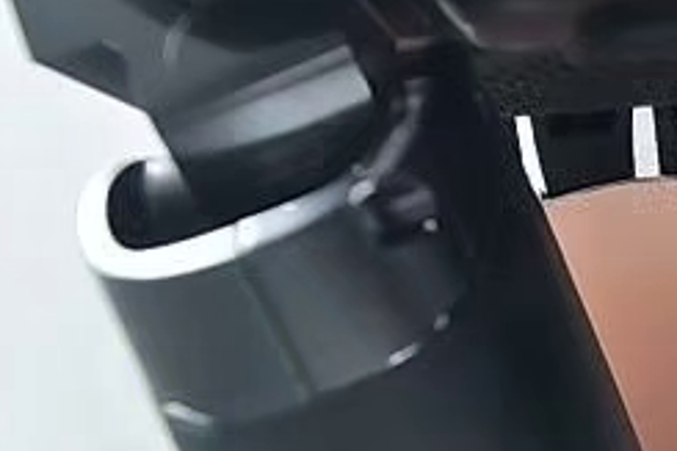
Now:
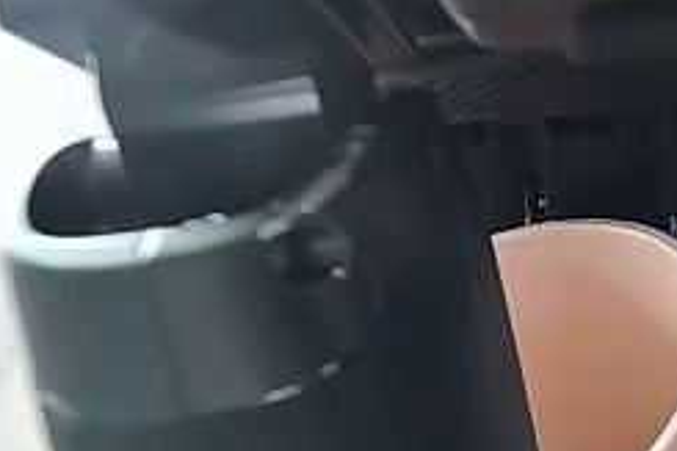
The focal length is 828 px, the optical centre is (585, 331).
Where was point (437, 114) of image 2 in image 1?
on the gripper
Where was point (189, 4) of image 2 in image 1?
on the gripper
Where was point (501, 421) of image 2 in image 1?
on the gripper
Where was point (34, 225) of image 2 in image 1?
on the gripper
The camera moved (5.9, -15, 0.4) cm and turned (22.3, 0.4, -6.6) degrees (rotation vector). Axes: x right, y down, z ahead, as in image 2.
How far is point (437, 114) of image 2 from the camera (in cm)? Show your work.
Match in image 1: it moves with the camera, so can't triangulate
Depth ≈ 6.1 cm
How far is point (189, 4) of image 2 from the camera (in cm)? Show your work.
Match in image 1: it moves with the camera, so can't triangulate
Depth ≈ 5.2 cm
